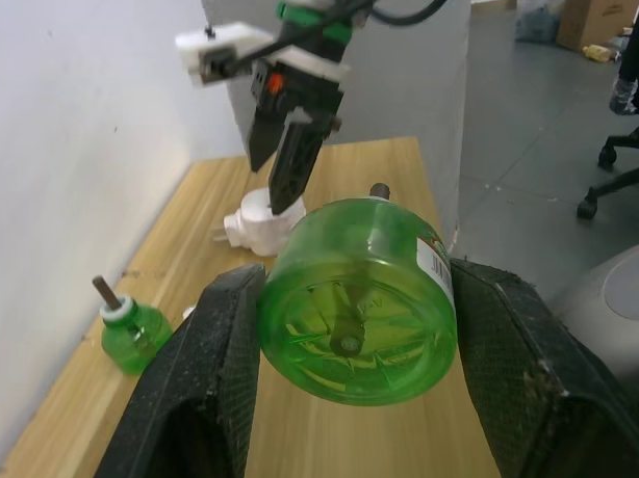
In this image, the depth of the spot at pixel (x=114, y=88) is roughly 39.3 centimeters.
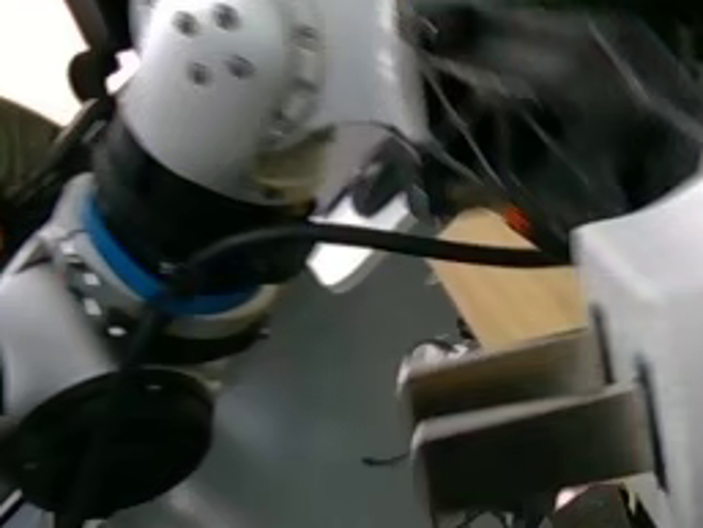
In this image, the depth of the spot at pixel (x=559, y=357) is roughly 8.4 centimeters.
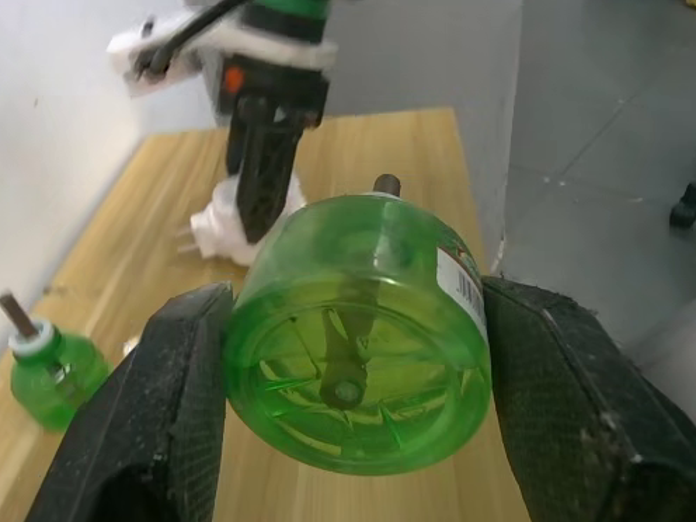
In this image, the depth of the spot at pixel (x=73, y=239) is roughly 39.3 centimeters.
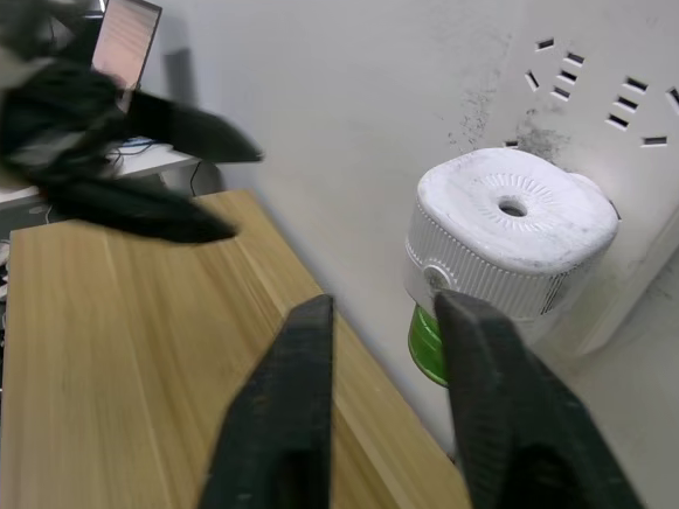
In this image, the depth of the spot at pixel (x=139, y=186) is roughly 19.3 centimeters.
